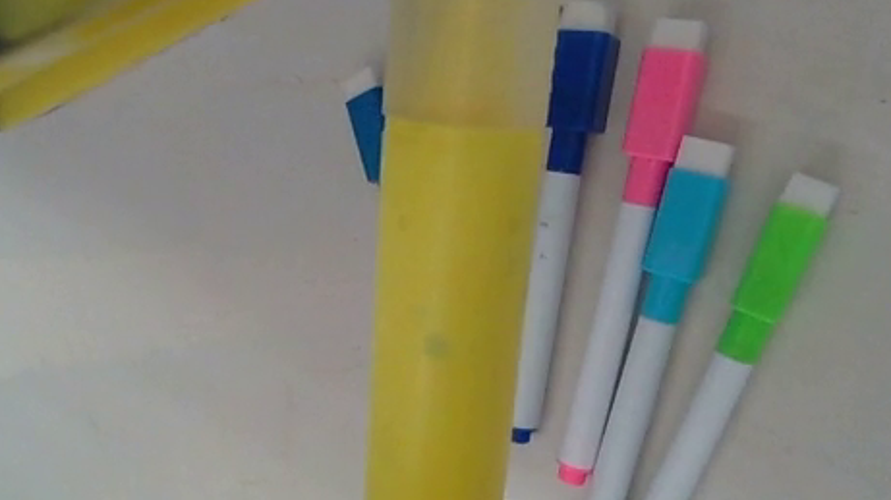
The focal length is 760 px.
the pink cap at (569, 473) depth ... 20 cm
line length the green cap at (789, 242) to the pink cap at (569, 473) ... 8 cm
the green cap at (789, 242) - width ... 1 cm
longest side of the green cap at (789, 242) ... 4 cm
